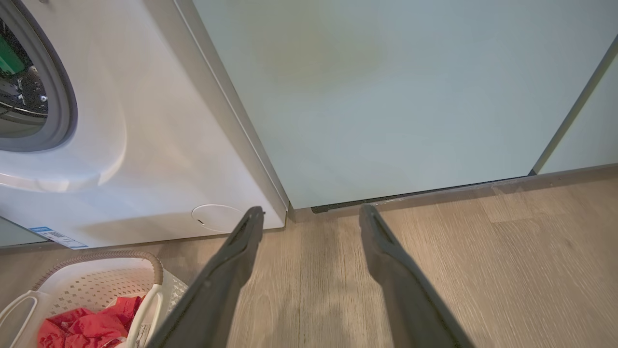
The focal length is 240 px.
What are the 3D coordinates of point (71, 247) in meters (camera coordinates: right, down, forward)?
(-0.602, 0.183, 0.573)

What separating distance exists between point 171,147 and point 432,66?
322 millimetres

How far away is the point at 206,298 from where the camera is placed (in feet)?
0.20

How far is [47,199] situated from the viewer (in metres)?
0.40

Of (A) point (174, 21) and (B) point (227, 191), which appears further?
(B) point (227, 191)

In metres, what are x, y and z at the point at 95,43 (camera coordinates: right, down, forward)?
(-0.197, -0.122, 0.207)

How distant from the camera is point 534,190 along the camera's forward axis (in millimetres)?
443

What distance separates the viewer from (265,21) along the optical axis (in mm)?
200

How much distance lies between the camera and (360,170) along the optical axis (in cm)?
35.5

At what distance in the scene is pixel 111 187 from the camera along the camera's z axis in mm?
373

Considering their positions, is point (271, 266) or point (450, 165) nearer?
point (450, 165)

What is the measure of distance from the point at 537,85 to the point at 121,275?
2.247 feet

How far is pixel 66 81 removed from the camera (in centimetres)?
25.5

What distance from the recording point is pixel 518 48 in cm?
22.1

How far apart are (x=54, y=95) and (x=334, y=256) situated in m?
0.47

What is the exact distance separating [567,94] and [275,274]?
506mm

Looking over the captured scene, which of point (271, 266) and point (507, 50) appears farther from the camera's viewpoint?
point (271, 266)
